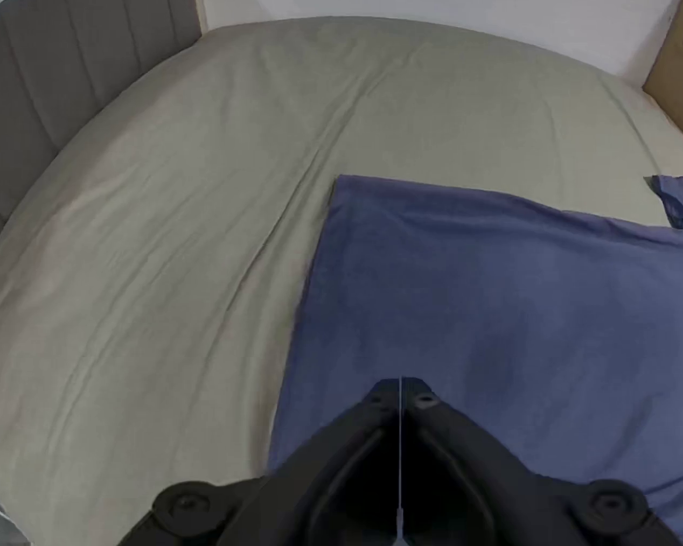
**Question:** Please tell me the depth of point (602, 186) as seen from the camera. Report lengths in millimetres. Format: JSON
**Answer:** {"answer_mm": 268}

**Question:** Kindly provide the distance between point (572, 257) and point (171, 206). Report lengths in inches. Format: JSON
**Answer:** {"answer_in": 15.3}

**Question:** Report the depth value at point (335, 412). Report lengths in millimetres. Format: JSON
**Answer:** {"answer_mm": 176}

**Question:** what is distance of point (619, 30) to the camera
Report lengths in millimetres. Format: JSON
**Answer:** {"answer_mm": 447}

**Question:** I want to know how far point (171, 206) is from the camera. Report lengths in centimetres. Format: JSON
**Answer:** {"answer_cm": 28.1}

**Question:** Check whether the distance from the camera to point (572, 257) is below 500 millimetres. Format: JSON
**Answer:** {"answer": true}

